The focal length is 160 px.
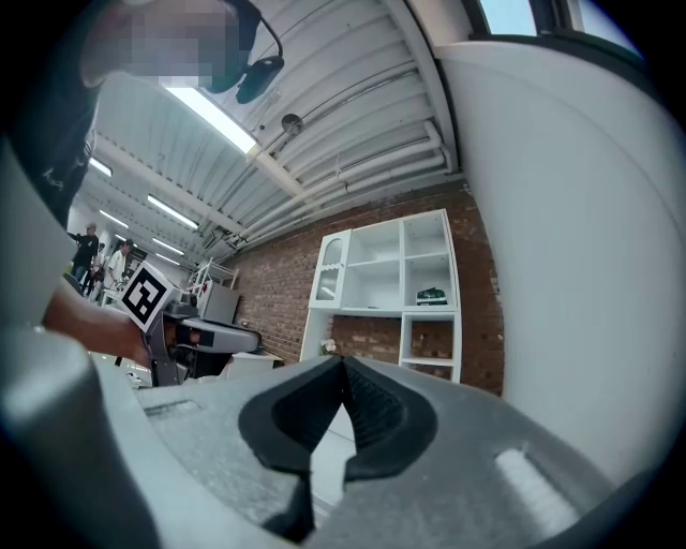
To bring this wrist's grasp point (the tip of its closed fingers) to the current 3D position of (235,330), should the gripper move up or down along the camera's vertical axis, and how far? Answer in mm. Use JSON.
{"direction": "down", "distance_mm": 22}

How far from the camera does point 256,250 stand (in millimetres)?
3109

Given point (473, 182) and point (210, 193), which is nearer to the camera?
point (473, 182)

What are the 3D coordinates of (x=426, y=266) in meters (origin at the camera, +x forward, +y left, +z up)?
(1.024, -0.559, 0.051)

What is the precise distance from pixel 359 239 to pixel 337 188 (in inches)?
32.82

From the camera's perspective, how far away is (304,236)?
228.0cm

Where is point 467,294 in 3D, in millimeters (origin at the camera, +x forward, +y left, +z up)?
(952, -860, -140)

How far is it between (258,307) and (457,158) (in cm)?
311.5

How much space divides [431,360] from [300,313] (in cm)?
138.1

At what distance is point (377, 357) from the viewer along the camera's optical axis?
3.709ft

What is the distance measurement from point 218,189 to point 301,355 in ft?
9.922

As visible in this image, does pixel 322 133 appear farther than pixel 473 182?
Yes

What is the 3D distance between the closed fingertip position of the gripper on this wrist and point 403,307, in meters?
0.848

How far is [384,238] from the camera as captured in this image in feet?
4.364

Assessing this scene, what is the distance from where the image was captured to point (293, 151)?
1646mm

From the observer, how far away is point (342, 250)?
126.9 centimetres

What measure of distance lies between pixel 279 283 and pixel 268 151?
175.5cm

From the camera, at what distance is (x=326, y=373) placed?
8.8 centimetres

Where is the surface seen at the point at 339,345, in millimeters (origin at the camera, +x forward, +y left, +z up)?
(1342, 36, -627)

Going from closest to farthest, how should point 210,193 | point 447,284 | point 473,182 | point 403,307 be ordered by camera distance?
point 403,307 → point 447,284 → point 473,182 → point 210,193

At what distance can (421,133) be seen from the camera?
1.265 meters

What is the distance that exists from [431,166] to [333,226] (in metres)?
1.278

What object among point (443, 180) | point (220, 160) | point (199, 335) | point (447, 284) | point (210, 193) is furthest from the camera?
point (210, 193)

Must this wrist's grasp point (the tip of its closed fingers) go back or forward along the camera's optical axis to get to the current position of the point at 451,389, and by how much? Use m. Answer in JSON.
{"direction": "back", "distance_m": 0.051}

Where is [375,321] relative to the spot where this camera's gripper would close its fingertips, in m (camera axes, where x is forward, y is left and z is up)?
(1.151, -0.266, -0.326)

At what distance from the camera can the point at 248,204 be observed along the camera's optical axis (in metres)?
2.569
